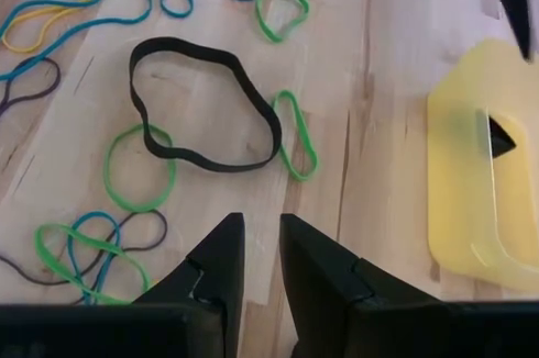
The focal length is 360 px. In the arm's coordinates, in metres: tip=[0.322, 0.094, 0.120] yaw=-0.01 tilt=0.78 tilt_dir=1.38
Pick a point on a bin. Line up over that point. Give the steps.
Bin: pixel (513, 185)
Going straight down, the gripper lands at: (215, 281)
Gap right in the picture ≈ 0.269 m
Gap up in the picture ≈ 0.089 m
Picture right, in the arm's axes = (cos(yaw), sin(yaw)) = (cos(-0.01), sin(-0.01)) = (1.000, -0.010)
Picture up, in the arm's axes = (-sin(yaw), cos(yaw)) = (0.010, 1.000)
Move = gap right × picture right + gap up × picture up = 0.269 × (1.000, -0.010) + 0.089 × (0.010, 1.000) = (0.270, 0.086) m
New position = tip + move = (0.322, 0.094) + (0.270, 0.086) = (0.592, 0.180) m
Length of the move = √(0.270² + 0.086²) = 0.283 m
Already lined up (within 0.02 m)? 0.283 ≥ 0.02, so no
